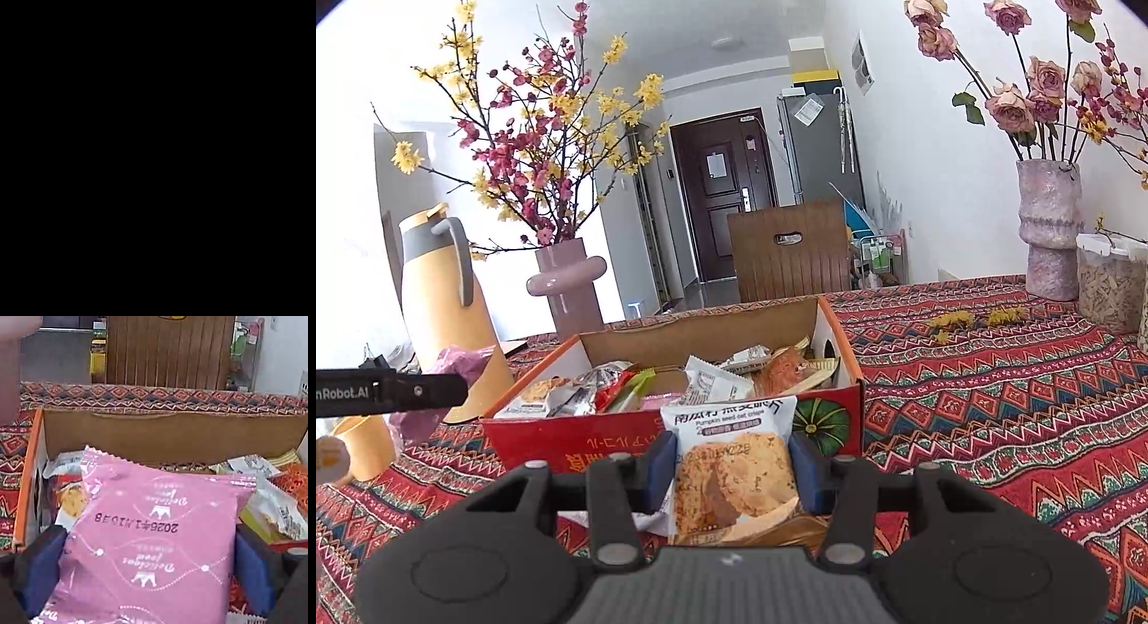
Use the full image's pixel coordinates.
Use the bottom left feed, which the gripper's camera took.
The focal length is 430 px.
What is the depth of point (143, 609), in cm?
12.0
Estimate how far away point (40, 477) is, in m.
0.387
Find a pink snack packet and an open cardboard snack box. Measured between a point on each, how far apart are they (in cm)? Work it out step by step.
Pink snack packet: at (151, 550), depth ≈ 13.5 cm
Open cardboard snack box: at (177, 431), depth ≈ 47.7 cm
Gap in the image plane ≈ 4.7 cm
Depth gap = 47.7 - 13.5 = 34.2 cm
Total distance = √(gap in the image plane² + depth gap²) = √(4.7² + 34.2²) = 34.5 cm
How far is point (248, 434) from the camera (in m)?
0.494
